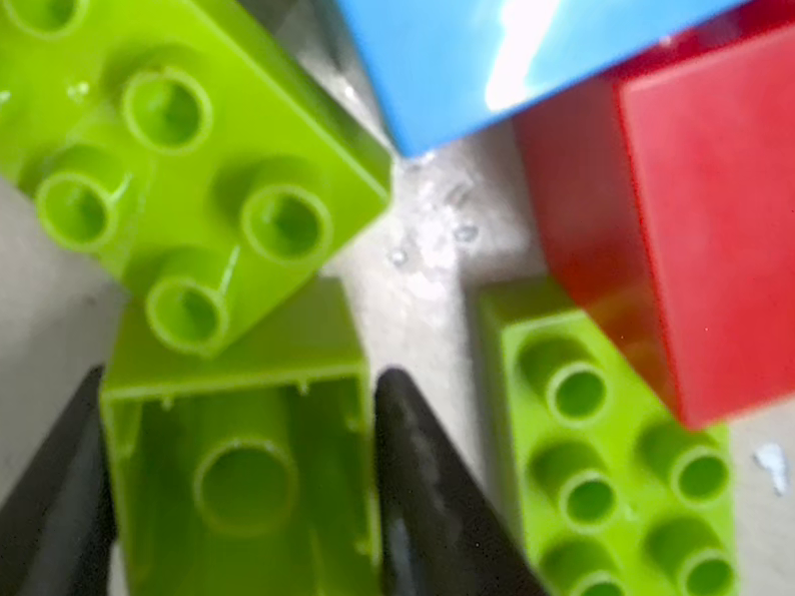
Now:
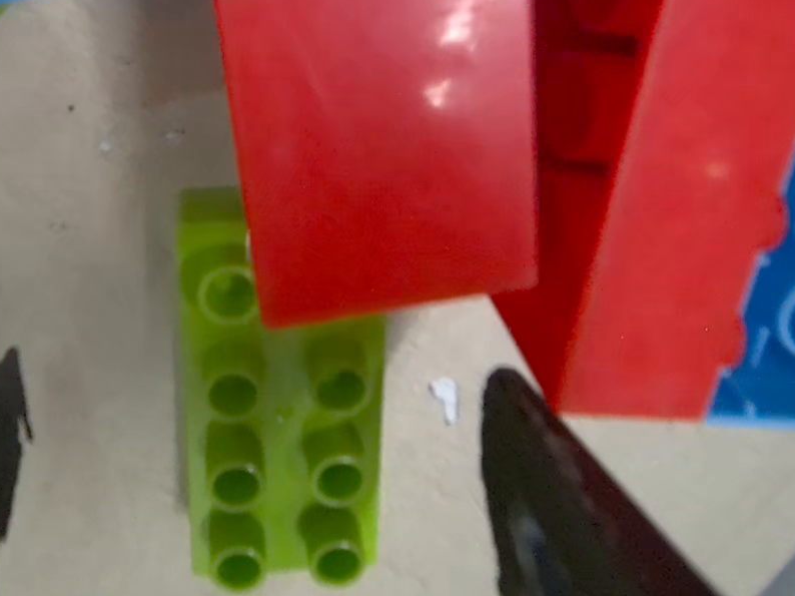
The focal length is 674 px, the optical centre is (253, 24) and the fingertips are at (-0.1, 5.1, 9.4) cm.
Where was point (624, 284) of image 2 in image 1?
out of view
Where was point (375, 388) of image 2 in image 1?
[730, 469]
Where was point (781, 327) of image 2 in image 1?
out of view
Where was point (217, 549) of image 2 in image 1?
out of view
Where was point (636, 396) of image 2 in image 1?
out of view
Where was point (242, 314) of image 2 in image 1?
[591, 413]
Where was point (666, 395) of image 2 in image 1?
out of view
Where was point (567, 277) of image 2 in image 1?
out of view
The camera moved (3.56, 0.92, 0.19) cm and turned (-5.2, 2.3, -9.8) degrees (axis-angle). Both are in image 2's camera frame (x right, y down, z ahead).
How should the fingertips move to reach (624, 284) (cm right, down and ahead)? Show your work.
In image 1: out of view, so can't triangulate
Depth by eye: about 7.7 cm
Right of the camera: about 4.2 cm
Down from the camera: about 2.8 cm
From the fingertips = (right, down, depth) - fingertips = (4.2, 2.8, 7.7) - (-0.1, 5.1, 9.4) = (4.3, -2.3, -1.7) cm
If I closed now, would that point be between the fingertips? no
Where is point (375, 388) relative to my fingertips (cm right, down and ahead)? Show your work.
In image 1: (730, 469)
Lens distortion: small
With the camera's turn undone = (730, 469) rotated by (5.2, -2.3, 9.8) degrees = (595, 442)
Disparity in x = 595 - 375 = 220 px
Pixels from centre = 595 - 253 = 342 px
Depth = (focal length * move right - pixels from centre * move ahead) / disparity = (674 * 3.56 - 342 * 0.19) / 220 = (2399.44 - 64.98) / 220 = 2334.46 / 220 = 10.6 cm
Right of the camera: about 1.9 cm
Down from the camera: about 5.4 cm
From the fingertips = (right, down, depth) - fingertips = (1.9, 5.4, 10.6) - (-0.1, 5.1, 9.4) = (2.0, 0.3, 1.2) cm
If I closed now, would that point be between the fingertips? maybe
